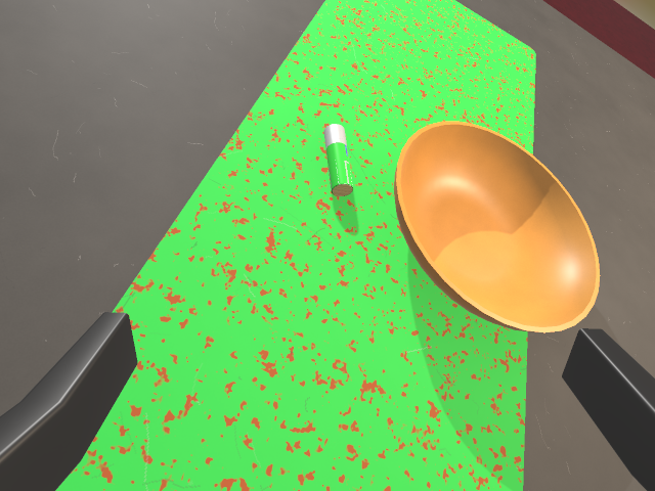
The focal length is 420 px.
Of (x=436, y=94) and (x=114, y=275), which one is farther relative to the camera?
(x=436, y=94)

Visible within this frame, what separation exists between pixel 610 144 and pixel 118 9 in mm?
474

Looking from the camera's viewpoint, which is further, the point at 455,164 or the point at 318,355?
the point at 455,164

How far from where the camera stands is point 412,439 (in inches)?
8.54

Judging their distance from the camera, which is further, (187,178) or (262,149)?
(262,149)

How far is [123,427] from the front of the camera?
174mm

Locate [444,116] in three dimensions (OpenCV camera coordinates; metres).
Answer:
(0.100, -0.110, 0.362)

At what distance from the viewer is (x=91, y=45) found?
0.856 ft

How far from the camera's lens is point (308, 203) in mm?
264

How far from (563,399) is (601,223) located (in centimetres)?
18.4

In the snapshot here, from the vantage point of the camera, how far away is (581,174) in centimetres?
40.2

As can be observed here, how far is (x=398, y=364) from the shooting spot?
0.234 metres

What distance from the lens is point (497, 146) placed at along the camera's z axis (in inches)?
12.42

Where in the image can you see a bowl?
(495,228)

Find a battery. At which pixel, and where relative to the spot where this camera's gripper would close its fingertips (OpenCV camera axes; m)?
[338,161], offset (0.000, -0.078, 0.172)

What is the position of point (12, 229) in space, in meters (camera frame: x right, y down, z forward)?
(-0.144, -0.007, 0.195)

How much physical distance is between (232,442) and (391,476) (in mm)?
79

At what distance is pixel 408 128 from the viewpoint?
1.103ft

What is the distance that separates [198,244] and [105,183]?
0.188ft
